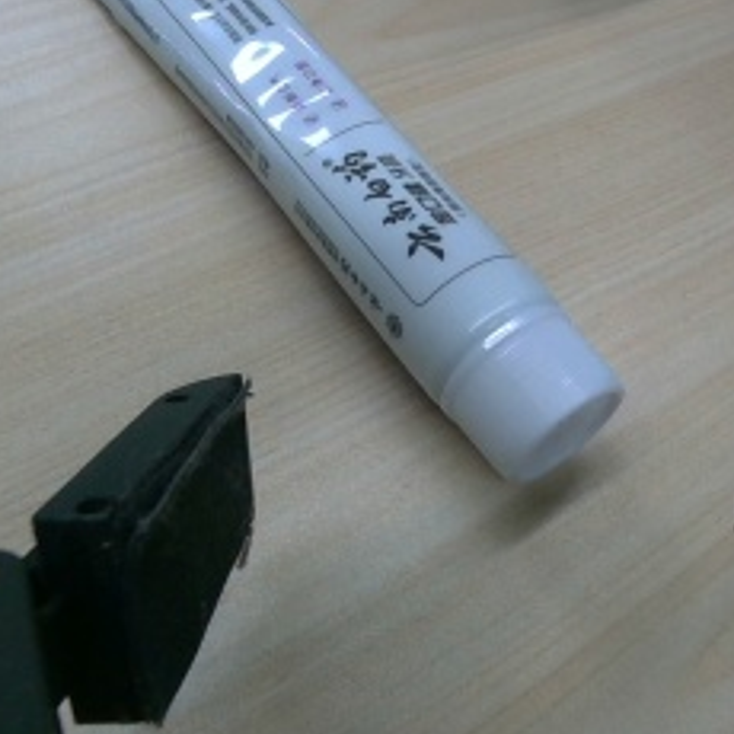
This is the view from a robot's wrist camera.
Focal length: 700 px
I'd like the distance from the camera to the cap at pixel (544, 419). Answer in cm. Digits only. 11.5
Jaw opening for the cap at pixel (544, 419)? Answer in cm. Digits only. 2.6
